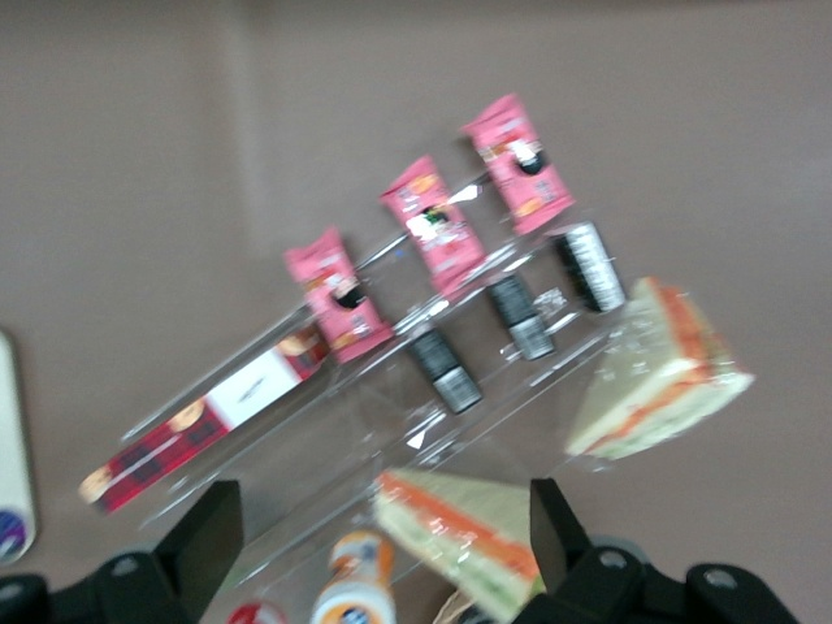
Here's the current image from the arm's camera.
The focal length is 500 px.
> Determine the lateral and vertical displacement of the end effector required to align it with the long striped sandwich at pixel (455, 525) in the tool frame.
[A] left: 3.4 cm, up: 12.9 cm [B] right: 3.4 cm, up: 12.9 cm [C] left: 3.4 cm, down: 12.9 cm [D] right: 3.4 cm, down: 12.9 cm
D
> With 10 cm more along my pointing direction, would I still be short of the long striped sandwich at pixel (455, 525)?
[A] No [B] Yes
B
